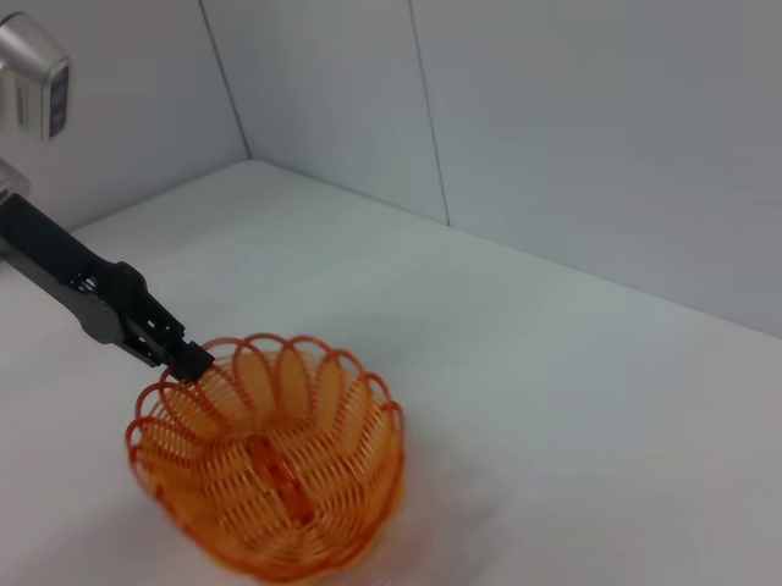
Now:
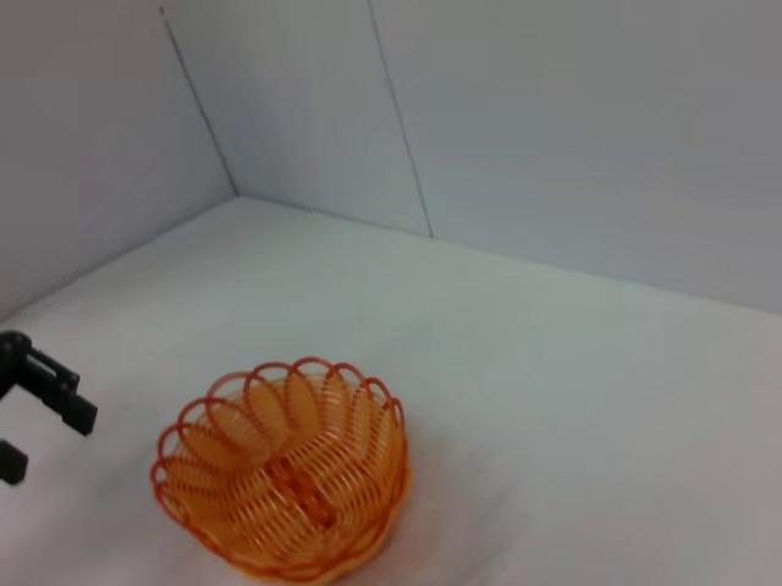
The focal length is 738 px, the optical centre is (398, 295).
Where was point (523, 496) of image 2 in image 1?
[513, 518]
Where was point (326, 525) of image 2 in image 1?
[303, 521]
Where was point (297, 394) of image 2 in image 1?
[289, 372]
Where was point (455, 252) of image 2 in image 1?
[469, 247]
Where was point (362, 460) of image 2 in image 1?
[348, 456]
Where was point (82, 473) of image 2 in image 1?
[53, 420]
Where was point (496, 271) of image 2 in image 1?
[510, 274]
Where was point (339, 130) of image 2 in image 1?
[368, 102]
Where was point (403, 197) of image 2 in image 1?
[424, 182]
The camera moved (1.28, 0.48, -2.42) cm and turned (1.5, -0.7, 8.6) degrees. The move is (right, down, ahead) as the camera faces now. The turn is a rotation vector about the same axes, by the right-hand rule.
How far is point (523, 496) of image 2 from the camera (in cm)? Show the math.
In image 1: (513, 518)
Lens distortion: small
Without the rotation = (513, 518) rotated by (-1.5, 0.7, -8.6) degrees = (557, 519)
Disparity in x = 557 − 523 = 34 px
Pixels from centre = 557 − 398 = 159 px
Depth = (focal length × move right − pixels from centre × move ahead) / disparity = (738 × 1.28 − 159 × (-2.42)) / 34 = (944.64 − (-384.78)) / 34 = 1329.42 / 34 = 39.1 cm
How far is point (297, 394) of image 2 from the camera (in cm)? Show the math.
In image 1: (289, 372)
Lens distortion: small
Without the rotation = (289, 372) rotated by (-1.5, 0.7, -8.6) degrees = (312, 406)
Disparity in x = 312 − 297 = 15 px
Pixels from centre = 312 − 398 = -86 px
Depth = (focal length × move right − pixels from centre × move ahead) / disparity = (738 × 1.28 − (-86) × (-2.42)) / 15 = (944.64 − 208.12) / 15 = 736.52 / 15 = 49.1 cm
